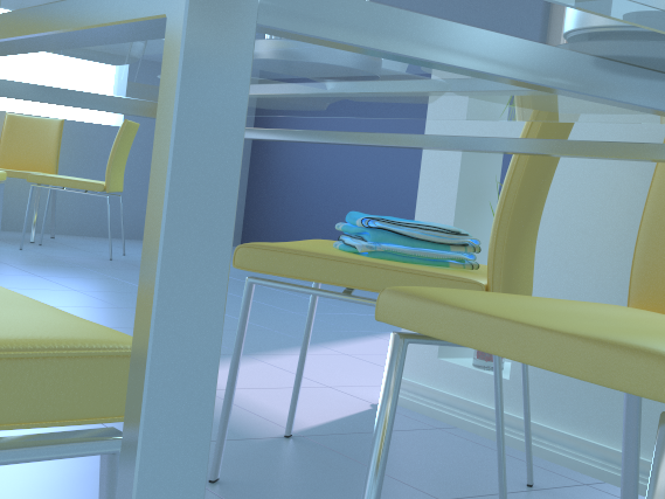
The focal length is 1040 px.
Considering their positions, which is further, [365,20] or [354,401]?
[354,401]

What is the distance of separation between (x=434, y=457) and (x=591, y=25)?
1511mm

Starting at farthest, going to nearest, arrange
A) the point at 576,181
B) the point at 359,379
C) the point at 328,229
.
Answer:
the point at 328,229, the point at 359,379, the point at 576,181

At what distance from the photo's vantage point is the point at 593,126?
2.02m

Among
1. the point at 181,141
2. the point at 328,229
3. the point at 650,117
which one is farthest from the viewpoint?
the point at 328,229

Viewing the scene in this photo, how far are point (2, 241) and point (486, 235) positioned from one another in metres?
3.70

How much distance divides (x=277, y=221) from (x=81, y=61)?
18.9 feet

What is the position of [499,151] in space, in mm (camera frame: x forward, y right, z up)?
(1117, 178, 105)

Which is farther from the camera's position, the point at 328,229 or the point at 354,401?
the point at 328,229

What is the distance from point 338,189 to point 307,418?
419 cm

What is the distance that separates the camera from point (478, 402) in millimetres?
2218

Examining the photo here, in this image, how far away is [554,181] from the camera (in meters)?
2.08

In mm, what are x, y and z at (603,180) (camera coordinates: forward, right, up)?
(1992, 513, 131)

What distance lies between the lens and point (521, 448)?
2100 millimetres

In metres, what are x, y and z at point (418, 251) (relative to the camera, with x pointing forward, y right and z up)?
(1.62, 0.13, 0.00)

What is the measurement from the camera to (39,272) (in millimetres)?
4175

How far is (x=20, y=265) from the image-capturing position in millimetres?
4348

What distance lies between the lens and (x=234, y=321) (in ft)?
11.3

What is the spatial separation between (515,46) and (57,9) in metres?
0.26

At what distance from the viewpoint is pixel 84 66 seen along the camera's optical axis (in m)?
1.08

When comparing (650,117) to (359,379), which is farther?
(359,379)

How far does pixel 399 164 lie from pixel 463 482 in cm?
412

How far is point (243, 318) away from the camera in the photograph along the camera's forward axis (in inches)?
62.8
